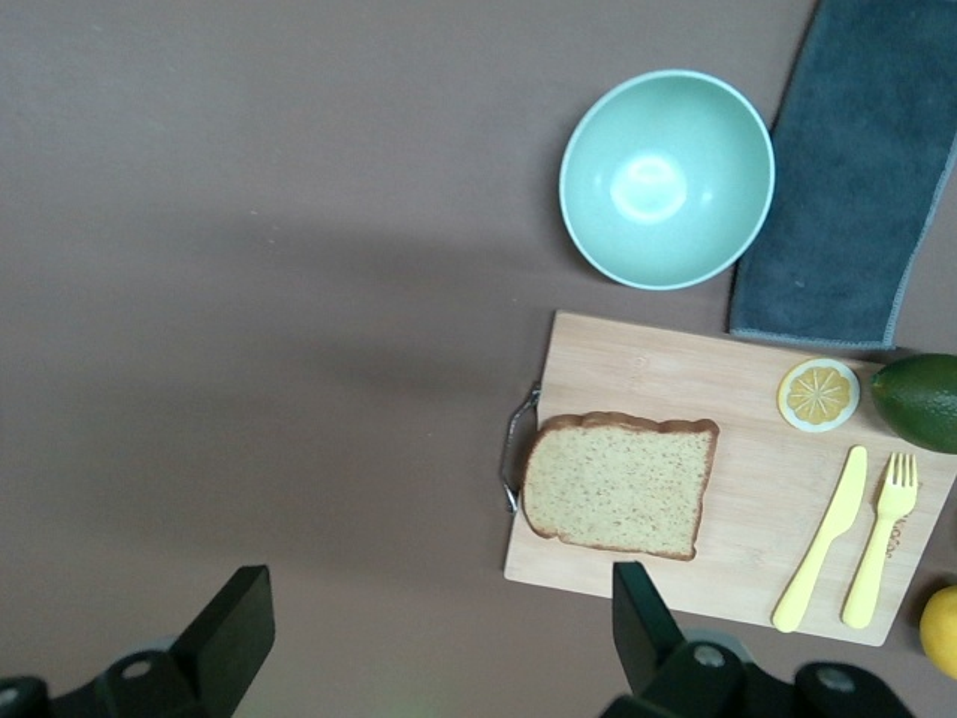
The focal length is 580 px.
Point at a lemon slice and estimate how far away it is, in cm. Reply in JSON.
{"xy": [818, 395], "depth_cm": 43.3}
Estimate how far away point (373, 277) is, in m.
0.445
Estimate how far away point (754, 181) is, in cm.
36.9
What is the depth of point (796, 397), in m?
0.435
